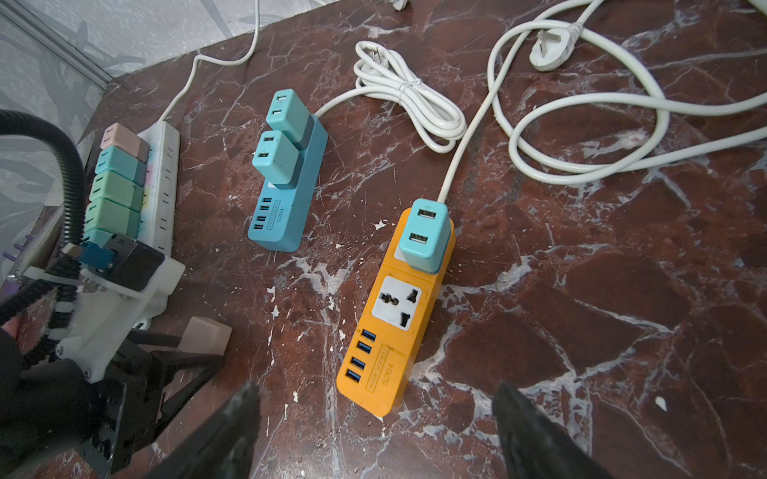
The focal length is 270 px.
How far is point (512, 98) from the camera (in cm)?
29.3
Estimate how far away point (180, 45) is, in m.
0.596
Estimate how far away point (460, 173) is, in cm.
28.1
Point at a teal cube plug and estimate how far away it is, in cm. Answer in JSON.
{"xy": [278, 160], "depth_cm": 27.1}
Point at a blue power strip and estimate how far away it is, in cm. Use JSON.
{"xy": [278, 222], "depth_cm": 29.4}
